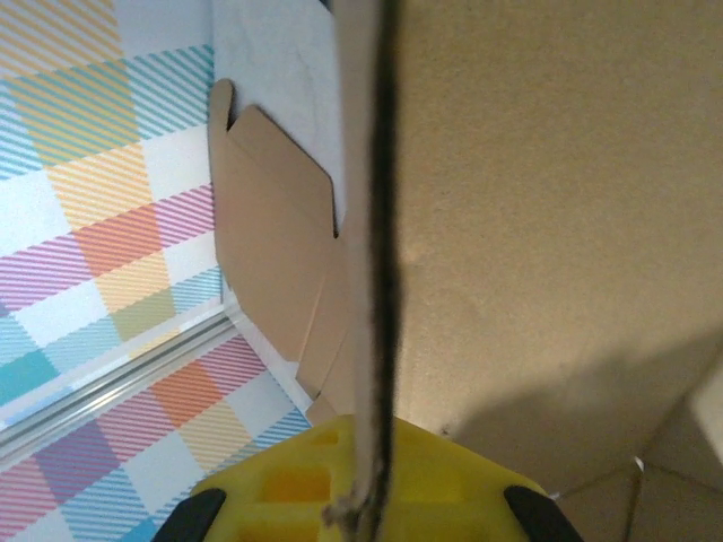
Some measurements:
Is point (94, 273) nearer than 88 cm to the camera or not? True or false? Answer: true
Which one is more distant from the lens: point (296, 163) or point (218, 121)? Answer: point (218, 121)
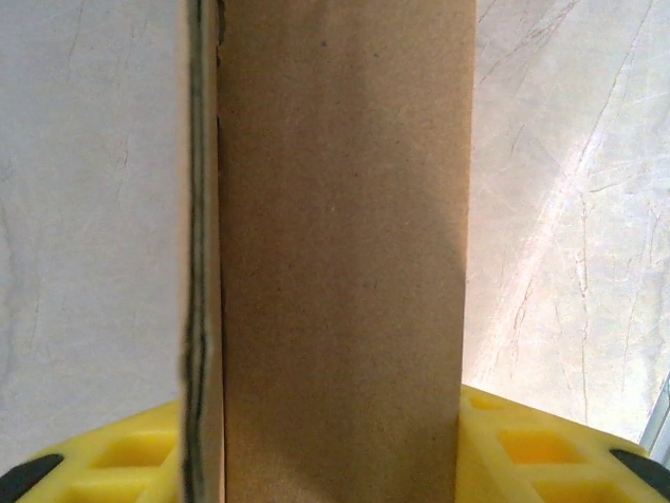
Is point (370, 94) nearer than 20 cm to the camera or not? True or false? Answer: true
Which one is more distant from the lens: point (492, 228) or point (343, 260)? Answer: point (492, 228)
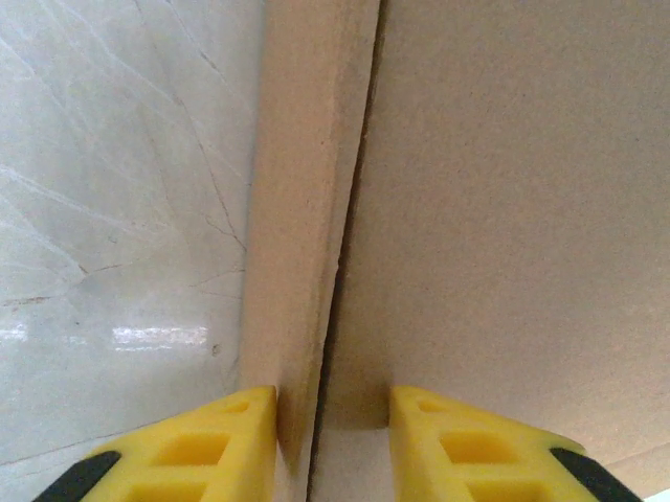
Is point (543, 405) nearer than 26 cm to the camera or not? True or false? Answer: true
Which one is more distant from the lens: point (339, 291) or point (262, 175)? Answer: point (262, 175)
